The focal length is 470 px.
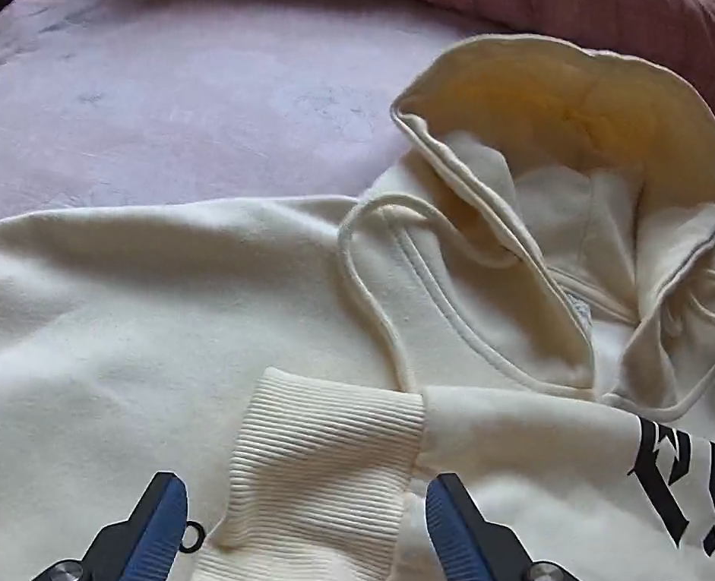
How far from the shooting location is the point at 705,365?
0.200m

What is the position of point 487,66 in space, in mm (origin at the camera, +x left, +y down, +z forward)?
(-77, -132, 244)

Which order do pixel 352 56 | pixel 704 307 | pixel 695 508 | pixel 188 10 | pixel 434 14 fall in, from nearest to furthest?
pixel 695 508 < pixel 704 307 < pixel 352 56 < pixel 188 10 < pixel 434 14

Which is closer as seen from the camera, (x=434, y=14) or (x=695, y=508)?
(x=695, y=508)

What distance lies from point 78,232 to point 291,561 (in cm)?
16.2

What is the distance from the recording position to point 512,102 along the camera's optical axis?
25.7 cm

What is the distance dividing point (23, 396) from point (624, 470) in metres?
0.235

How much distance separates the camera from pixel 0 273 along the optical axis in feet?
0.542

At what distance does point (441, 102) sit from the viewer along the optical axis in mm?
248

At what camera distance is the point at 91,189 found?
0.221 meters

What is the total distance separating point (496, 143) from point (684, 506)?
0.212 metres

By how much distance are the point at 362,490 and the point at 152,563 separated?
69mm

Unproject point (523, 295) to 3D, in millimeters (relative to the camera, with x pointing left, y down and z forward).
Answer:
(-74, 0, 201)

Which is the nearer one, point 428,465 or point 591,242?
point 428,465

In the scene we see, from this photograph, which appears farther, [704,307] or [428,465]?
[704,307]

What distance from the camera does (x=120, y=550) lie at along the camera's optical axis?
71mm

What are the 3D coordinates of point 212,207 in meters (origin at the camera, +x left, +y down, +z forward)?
(0.062, -0.037, 0.194)

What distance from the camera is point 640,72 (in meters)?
0.235

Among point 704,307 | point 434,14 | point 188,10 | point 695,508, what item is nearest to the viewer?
point 695,508

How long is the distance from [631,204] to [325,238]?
20.1cm

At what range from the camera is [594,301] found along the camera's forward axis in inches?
9.00

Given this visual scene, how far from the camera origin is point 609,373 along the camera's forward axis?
18.5 centimetres

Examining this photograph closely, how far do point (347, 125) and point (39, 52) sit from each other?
33.3 cm
